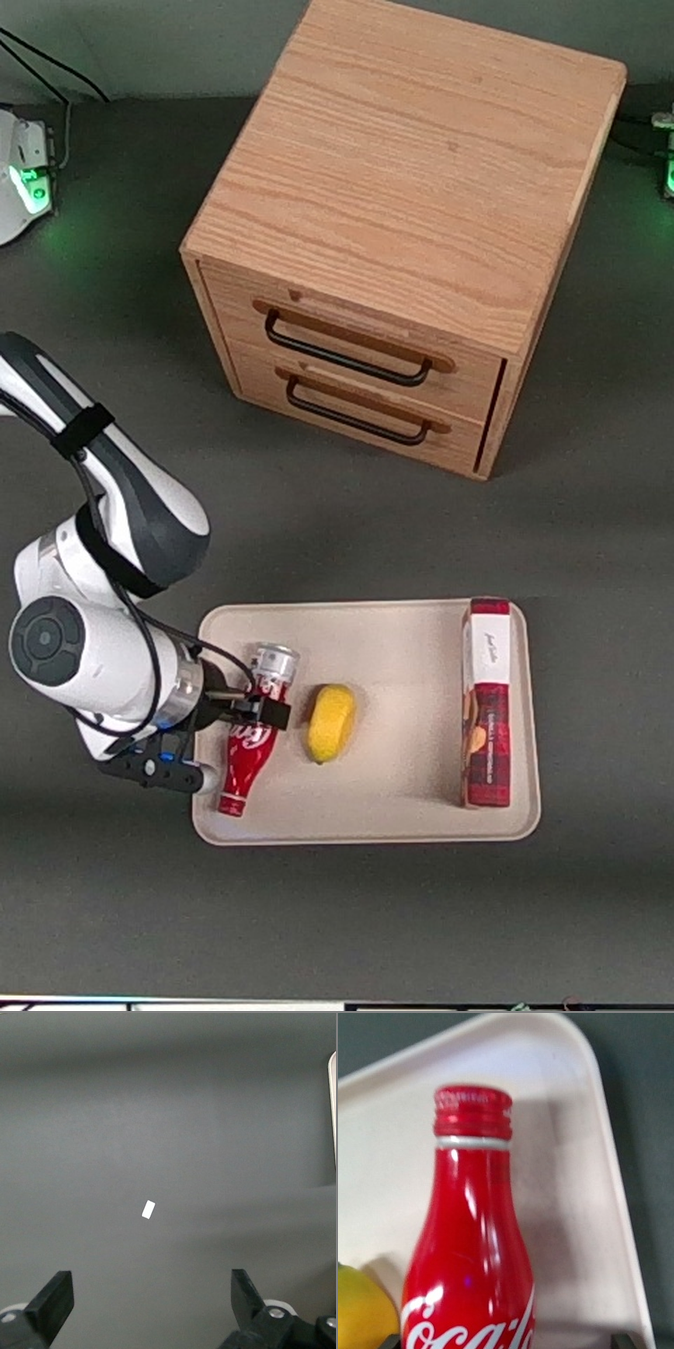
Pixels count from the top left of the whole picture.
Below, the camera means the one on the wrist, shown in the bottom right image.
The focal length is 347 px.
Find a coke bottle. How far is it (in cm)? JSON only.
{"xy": [471, 1303], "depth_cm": 11.7}
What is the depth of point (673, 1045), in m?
0.14
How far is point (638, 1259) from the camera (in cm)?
14.9
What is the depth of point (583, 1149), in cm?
14.9
